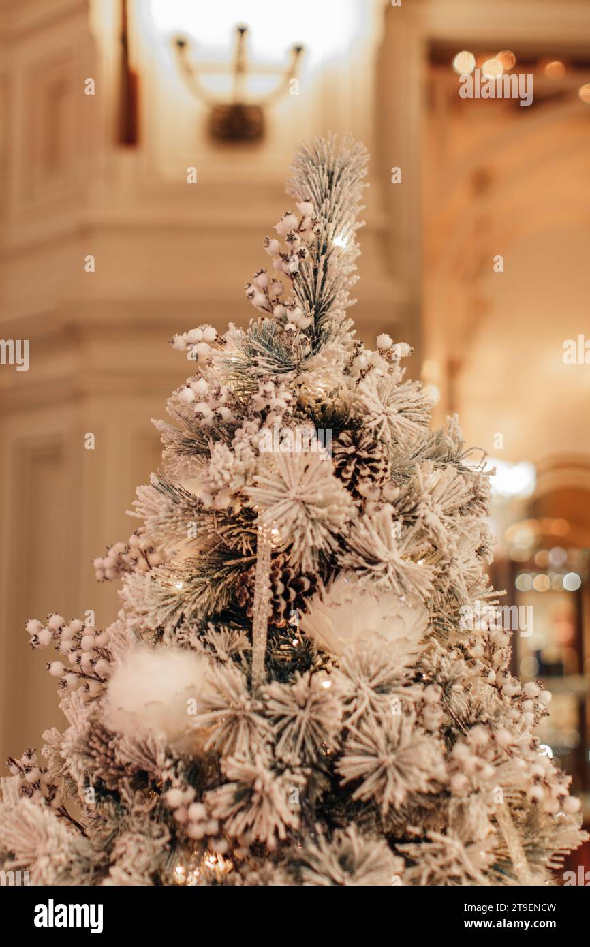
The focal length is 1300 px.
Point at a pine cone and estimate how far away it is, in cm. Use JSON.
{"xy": [279, 589], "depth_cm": 104.7}
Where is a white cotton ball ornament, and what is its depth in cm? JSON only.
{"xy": [363, 619], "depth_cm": 99.1}
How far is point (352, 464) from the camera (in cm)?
105.3
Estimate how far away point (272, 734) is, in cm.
96.0
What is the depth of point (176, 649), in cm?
101.3
